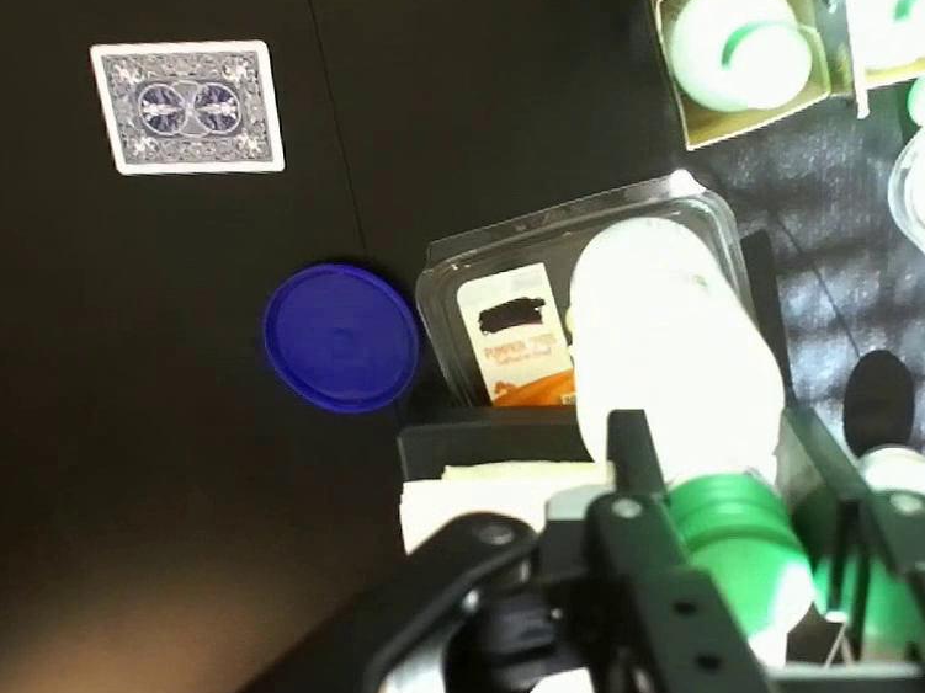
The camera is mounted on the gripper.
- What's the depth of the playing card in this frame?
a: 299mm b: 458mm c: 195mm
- b
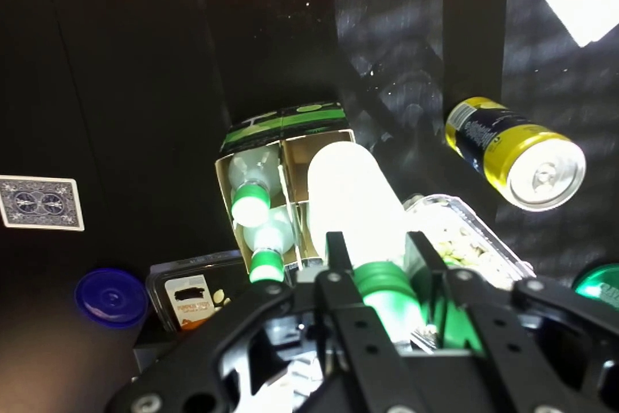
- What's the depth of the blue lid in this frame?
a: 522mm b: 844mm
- a
